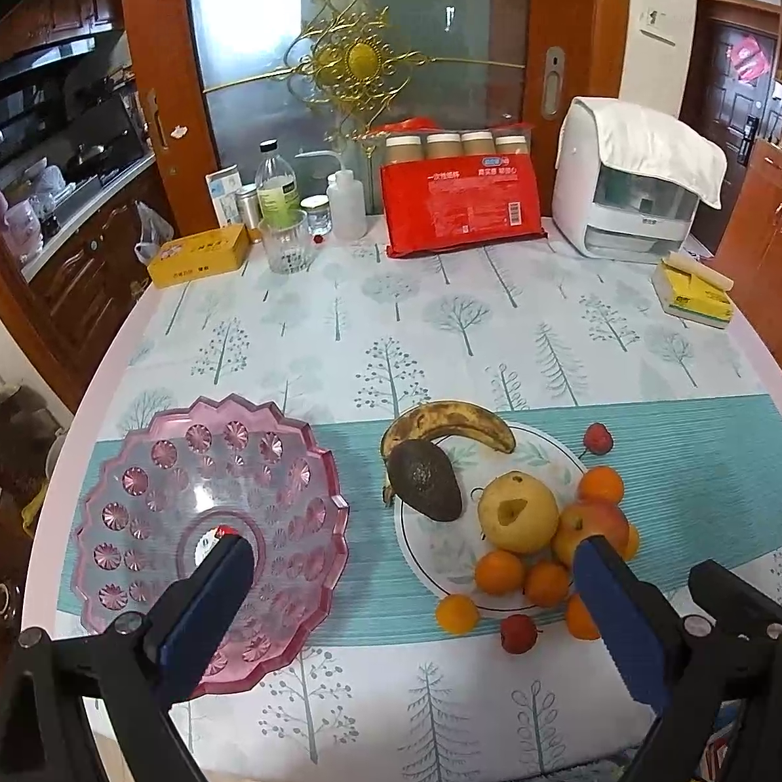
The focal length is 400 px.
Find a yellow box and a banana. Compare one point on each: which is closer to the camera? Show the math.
Yellow box: at (219, 250), depth ~ 59.6 cm
Banana: at (434, 419), depth ~ 40.1 cm
Compare the depths: 40.1 < 59.6
Closer to the camera: banana
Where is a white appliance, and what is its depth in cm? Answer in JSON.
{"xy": [634, 174], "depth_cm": 46.0}
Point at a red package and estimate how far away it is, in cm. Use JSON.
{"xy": [445, 203], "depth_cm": 56.6}
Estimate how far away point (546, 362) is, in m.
0.485
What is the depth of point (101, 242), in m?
1.180
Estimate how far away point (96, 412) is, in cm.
45.2
